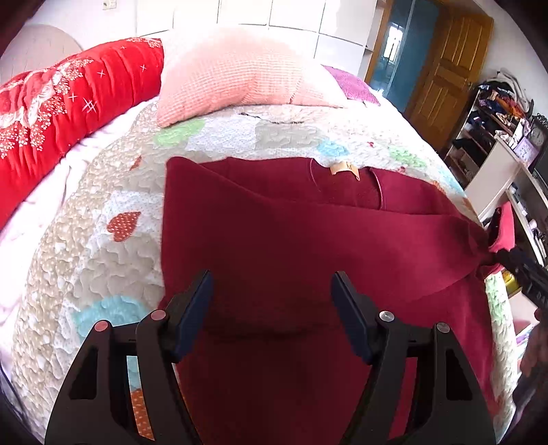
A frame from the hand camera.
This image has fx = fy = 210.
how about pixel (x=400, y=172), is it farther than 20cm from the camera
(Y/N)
Y
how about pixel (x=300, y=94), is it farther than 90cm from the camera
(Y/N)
N
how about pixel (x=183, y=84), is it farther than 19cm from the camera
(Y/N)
Y
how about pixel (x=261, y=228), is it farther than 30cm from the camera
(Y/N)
N
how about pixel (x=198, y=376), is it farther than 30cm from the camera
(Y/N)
N
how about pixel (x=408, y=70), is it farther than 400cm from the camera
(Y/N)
N
